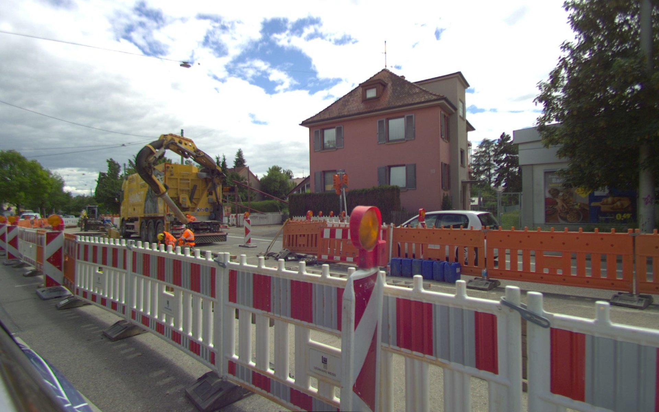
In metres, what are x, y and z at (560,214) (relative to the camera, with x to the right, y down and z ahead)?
(11.12, 0.42, 16.11)

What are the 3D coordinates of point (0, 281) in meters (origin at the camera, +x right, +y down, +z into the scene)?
(-7.96, 1.82, 8.43)

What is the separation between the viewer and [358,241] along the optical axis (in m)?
8.58

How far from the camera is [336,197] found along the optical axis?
20282 millimetres

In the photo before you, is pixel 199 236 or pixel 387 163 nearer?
pixel 199 236

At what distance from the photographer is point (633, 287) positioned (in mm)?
5340

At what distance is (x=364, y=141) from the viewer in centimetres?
2196

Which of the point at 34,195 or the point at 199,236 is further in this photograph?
the point at 34,195

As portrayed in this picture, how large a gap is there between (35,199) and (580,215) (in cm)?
7094

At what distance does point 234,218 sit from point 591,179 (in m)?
25.5

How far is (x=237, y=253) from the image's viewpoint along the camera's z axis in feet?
45.1

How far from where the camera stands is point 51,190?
181 feet

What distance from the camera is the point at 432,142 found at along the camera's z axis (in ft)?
64.5

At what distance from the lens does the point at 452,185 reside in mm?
21500

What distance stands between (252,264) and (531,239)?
7.37 meters

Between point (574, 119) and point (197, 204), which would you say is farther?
point (197, 204)

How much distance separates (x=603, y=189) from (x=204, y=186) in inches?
650

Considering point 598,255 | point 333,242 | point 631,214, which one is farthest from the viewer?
point 631,214

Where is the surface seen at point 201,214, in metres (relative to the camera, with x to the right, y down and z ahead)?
(-5.74, 0.42, 15.96)

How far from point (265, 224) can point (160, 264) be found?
2068cm

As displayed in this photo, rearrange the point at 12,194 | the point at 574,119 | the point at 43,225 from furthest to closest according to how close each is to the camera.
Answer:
the point at 12,194 > the point at 43,225 > the point at 574,119

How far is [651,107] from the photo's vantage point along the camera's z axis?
10.0 meters

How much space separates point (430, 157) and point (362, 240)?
12830 millimetres
